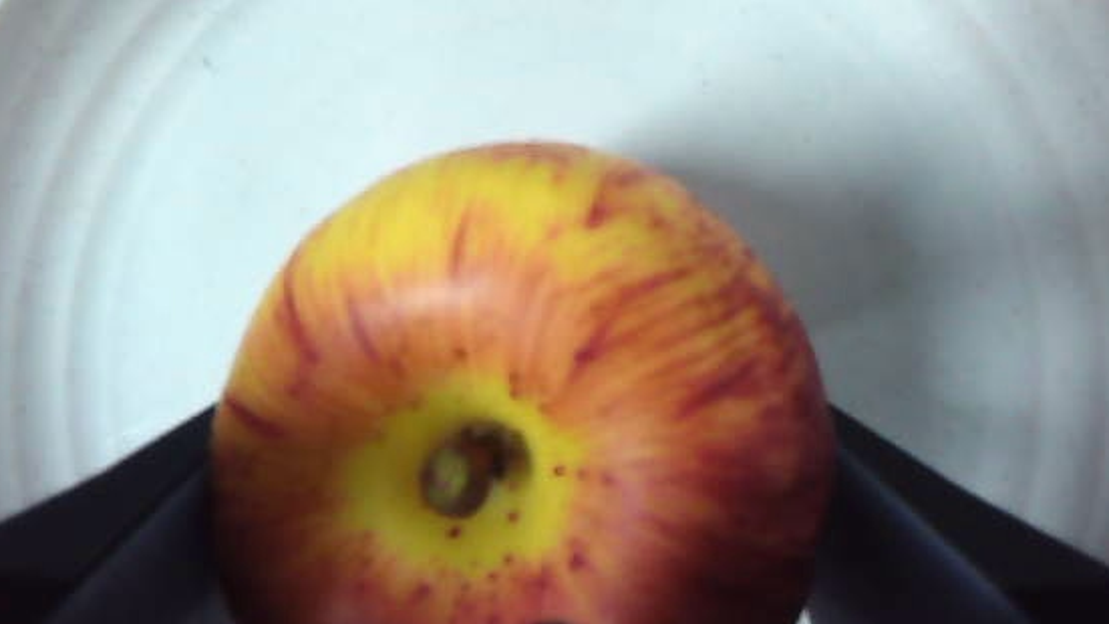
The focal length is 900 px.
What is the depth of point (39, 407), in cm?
15.5
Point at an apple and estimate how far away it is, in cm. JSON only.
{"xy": [522, 403], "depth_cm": 8.3}
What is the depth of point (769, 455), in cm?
8.2
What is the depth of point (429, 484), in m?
0.086
